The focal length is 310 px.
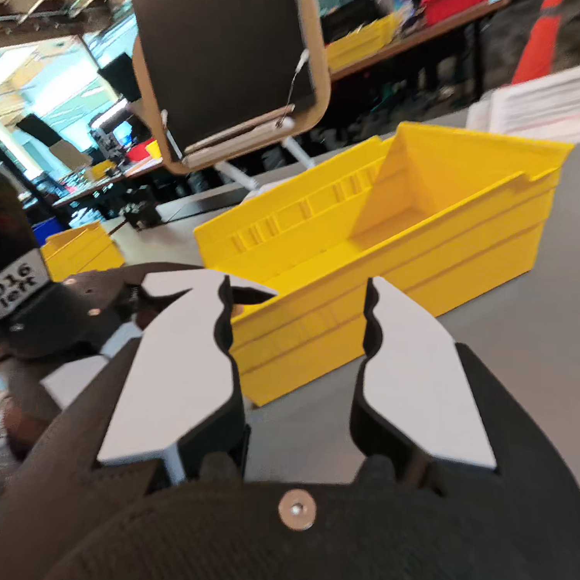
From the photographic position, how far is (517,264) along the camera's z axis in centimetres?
24.7

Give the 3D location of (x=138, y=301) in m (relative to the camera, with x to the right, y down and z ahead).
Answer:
(-0.100, 0.009, 0.212)

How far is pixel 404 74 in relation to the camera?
5.117 ft

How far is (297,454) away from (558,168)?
10.36 inches

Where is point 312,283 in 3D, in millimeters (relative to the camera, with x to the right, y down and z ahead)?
(15, -4, 202)

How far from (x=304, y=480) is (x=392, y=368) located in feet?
0.545

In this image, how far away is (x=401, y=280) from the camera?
0.731 ft

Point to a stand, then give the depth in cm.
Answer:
(218, 36), 48.1 cm

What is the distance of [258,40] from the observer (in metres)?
0.455

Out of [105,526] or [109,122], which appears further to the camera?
[109,122]

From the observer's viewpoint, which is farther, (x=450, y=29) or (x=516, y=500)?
(x=450, y=29)

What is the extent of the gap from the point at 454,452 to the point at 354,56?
6.417 feet

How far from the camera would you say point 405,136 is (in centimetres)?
36.1

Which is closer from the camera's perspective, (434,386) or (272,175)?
(434,386)

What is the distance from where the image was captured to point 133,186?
8.110 feet

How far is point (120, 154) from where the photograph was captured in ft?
9.264

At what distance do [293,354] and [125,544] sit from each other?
0.193 meters

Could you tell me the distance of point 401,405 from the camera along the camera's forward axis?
0.235 ft
